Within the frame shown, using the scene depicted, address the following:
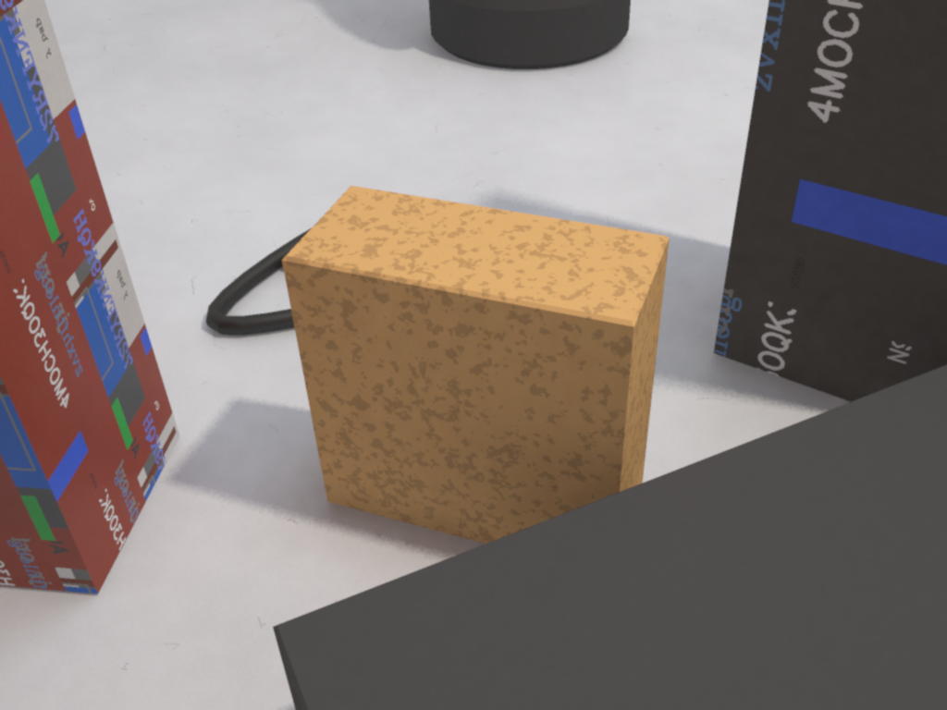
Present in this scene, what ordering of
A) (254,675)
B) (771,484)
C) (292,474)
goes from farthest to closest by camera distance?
(292,474)
(254,675)
(771,484)

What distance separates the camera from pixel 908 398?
22.1cm

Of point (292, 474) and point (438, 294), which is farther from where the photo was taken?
point (292, 474)

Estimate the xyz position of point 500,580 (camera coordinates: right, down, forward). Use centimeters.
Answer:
(0.5, 4.3, 18.5)

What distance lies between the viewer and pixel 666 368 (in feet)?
1.004

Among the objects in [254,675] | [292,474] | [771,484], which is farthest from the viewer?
[292,474]

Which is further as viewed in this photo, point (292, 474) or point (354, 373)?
point (292, 474)

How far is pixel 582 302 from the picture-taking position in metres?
0.198

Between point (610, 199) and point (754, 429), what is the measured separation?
0.137 meters

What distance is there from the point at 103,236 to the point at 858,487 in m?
0.183

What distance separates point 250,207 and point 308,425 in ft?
0.448

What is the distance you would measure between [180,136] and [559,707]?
1.169 feet

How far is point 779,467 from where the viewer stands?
8.08 inches

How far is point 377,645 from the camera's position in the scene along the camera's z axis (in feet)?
0.573

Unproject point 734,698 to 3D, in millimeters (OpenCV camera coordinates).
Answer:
(44, 58, 164)

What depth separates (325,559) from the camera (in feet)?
0.824

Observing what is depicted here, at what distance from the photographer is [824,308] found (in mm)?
278

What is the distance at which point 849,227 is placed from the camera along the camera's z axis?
26.0cm

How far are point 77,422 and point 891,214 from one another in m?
0.210

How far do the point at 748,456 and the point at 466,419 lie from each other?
64mm

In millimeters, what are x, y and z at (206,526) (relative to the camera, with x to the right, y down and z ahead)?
(-72, 46, 261)

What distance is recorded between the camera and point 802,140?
0.254 metres

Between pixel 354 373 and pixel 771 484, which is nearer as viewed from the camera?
pixel 771 484
